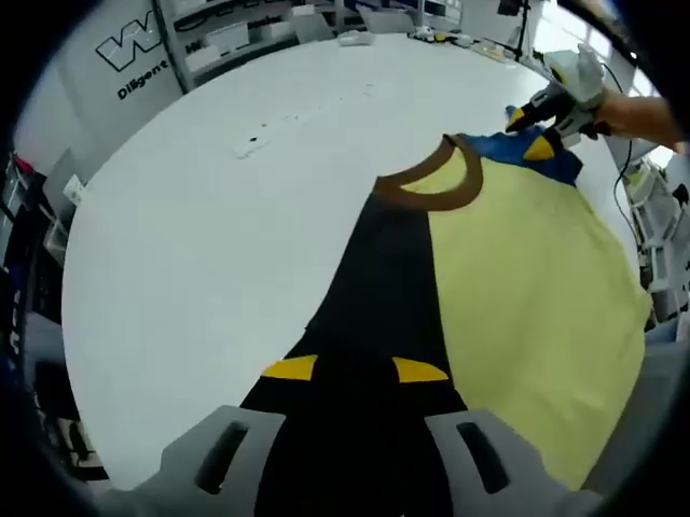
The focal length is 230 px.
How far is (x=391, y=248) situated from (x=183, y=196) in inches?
9.20

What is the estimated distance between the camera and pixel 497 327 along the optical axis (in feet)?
0.434

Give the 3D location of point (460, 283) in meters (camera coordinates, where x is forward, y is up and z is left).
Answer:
(0.147, -0.018, -0.078)

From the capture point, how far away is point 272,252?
16.7cm

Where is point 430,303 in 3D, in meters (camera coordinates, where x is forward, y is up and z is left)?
(0.142, -0.030, -0.053)

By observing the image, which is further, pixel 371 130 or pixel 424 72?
pixel 424 72

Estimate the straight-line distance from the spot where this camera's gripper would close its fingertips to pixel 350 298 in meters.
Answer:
0.033

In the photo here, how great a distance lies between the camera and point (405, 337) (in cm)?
13.2

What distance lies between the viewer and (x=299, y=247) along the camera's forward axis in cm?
16.9

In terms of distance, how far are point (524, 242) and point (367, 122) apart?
0.221 m

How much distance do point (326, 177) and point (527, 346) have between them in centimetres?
22.4

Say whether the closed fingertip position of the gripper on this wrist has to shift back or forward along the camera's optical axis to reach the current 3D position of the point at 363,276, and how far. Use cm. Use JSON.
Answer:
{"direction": "forward", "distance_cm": 2.9}

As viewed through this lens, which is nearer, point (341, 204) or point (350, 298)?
point (350, 298)

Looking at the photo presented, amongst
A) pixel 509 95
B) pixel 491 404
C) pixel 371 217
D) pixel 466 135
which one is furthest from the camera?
pixel 509 95

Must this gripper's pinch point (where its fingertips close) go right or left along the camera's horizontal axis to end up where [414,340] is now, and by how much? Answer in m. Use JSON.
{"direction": "right", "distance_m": 0.043}

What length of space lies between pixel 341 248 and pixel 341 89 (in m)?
0.302

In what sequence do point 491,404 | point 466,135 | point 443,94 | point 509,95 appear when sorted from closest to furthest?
point 491,404
point 466,135
point 443,94
point 509,95

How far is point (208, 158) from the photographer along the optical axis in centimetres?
23.5

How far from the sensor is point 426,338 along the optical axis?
0.430 ft

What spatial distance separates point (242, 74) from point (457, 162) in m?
0.633

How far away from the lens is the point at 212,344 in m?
0.136

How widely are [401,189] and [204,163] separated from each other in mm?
242

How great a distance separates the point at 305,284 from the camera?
15.5 cm

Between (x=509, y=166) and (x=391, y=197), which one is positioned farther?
(x=509, y=166)

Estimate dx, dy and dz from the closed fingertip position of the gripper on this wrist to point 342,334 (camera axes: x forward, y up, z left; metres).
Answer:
(0.009, 0.004, 0.002)

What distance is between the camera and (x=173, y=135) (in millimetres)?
297

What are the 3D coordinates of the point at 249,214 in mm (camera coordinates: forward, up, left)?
(186, 38, 88)
